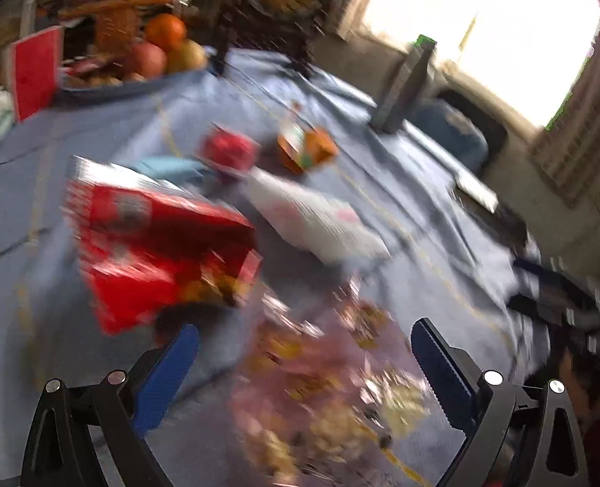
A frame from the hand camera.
Question: So how far away from us is the point at x=485, y=90 in this picture?
Answer: 80.6 centimetres

Question: For this image, determine the depth of the point at x=505, y=233.
Answer: 32.6 centimetres

Question: farther from camera: the point at x=429, y=410 or the point at x=376, y=136?
Answer: The point at x=376, y=136

Question: Check which of the point at x=298, y=330 and the point at x=493, y=210 is farther from the camera.
Answer: The point at x=493, y=210

